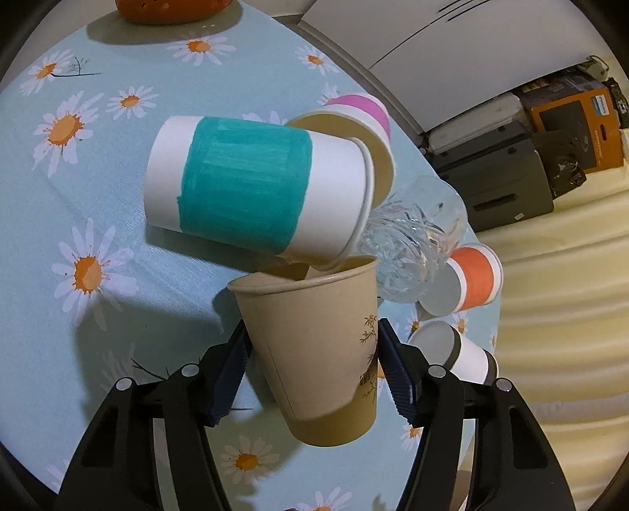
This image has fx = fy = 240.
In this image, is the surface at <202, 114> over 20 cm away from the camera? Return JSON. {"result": false}
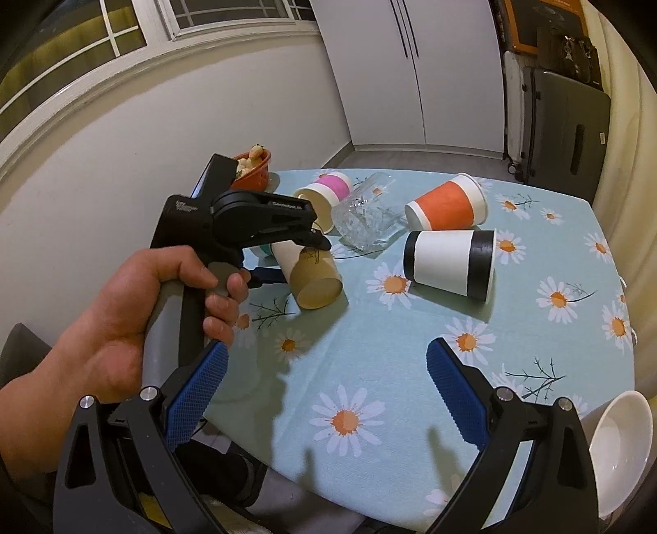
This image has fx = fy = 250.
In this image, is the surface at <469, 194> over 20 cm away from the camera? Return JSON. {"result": true}
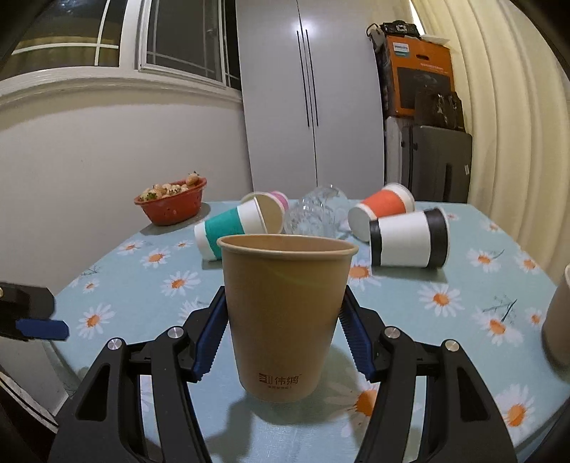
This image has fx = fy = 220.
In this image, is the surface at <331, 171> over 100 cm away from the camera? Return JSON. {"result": true}
